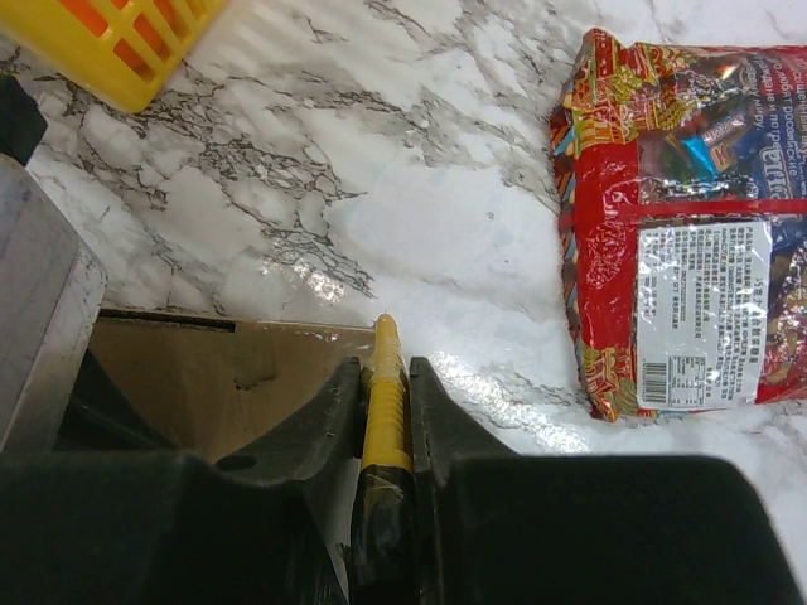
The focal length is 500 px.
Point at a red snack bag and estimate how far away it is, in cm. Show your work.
Position in the image: (679, 141)
Edges: (678, 47), (678, 412)
Size in the image = 412 - 47 = 365 px
True size ≈ 19.6 cm
Depth = focal length · true size / size in the image = 500 · 19.6 / 365 = 26.8 cm
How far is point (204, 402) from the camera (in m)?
0.208
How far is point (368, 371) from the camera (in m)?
0.141
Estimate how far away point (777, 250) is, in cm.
24.5
